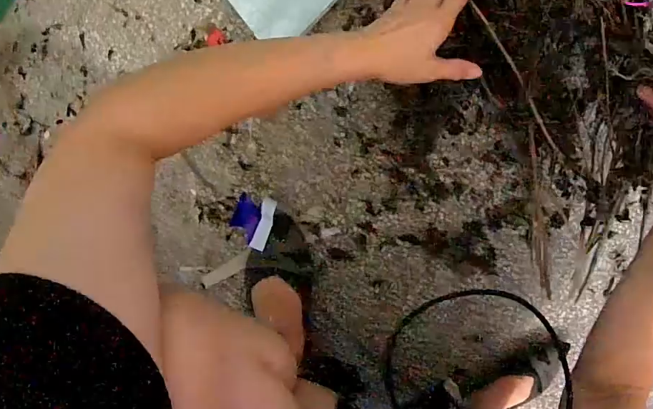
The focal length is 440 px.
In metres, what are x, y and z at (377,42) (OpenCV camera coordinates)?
(0.039, -0.133, 0.348)

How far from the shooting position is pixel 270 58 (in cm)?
32.2

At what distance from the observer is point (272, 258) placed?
0.58m

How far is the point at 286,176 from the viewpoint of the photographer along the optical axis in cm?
56.3

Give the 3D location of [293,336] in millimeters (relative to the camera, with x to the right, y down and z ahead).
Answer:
(-50, 168, 554)

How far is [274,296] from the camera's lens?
1.850ft

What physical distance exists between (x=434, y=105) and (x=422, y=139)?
0.144 ft

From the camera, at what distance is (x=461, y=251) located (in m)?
0.55

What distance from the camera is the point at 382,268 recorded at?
0.57 metres

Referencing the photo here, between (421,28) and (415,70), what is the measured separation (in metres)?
0.04

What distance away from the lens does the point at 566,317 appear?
562 mm

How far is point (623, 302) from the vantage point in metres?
0.31

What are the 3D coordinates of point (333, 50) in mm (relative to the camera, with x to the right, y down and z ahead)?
(2, -121, 339)

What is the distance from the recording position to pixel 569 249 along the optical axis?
525 millimetres
